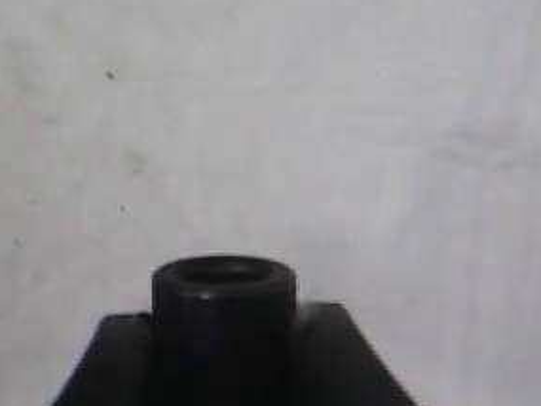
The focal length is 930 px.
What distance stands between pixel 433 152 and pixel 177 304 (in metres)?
0.164

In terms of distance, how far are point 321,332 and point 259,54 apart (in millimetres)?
161

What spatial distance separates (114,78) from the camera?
26.1 centimetres

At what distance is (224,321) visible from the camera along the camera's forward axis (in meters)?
0.104

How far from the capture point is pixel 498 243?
255 mm

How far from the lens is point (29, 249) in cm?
25.6

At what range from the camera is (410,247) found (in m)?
0.255

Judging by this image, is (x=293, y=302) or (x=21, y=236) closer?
(x=293, y=302)

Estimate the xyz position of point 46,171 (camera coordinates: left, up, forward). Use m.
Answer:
(0.062, 0.009, 0.258)

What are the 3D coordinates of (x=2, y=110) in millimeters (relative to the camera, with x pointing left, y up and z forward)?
(76, 26, 260)

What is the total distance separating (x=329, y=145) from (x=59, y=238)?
78mm

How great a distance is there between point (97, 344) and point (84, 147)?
0.155 meters

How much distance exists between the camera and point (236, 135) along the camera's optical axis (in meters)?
0.259

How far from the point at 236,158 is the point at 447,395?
8.2 centimetres

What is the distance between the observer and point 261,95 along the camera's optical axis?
0.260m

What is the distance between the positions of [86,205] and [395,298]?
3.43 inches

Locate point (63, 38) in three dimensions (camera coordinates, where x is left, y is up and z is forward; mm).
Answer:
(59, 47, 262)

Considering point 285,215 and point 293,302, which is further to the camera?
point 285,215

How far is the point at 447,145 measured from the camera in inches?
10.16

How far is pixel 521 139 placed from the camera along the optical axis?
0.847 ft
